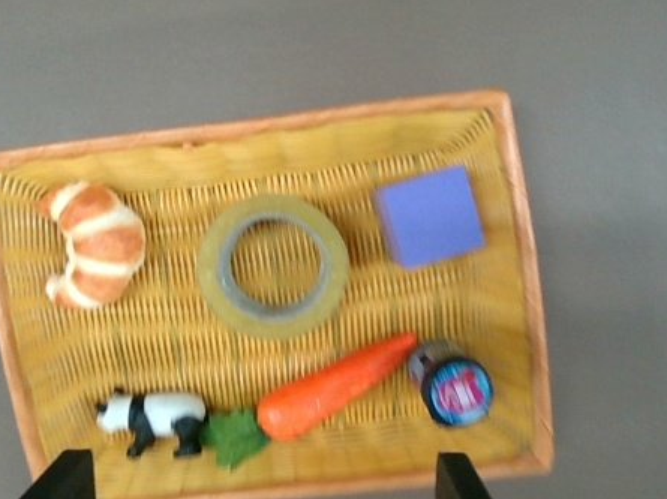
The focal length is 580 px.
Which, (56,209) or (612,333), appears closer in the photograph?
(56,209)

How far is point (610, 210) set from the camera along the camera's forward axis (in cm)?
49.2

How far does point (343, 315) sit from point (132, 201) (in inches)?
7.84

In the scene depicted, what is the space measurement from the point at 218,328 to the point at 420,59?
0.276 metres

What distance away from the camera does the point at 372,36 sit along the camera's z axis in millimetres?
475

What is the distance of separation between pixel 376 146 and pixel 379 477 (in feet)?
0.832

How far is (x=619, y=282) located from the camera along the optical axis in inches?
19.52

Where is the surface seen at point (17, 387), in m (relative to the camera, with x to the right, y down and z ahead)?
(-0.238, 0.104, 0.419)

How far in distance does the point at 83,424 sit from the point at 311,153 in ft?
0.954

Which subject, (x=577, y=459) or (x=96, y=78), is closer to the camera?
(x=96, y=78)

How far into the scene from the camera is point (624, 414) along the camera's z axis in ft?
1.651

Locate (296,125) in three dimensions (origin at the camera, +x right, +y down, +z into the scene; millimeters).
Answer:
(-27, -89, 417)

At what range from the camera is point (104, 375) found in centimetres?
47.8

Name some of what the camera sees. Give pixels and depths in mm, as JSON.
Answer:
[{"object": "tape", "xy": [275, 265], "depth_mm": 481}]

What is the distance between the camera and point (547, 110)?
484 mm

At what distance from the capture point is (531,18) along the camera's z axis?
479 millimetres

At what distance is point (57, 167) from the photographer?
16.70 inches

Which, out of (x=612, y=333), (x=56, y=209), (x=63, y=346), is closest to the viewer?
(x=56, y=209)
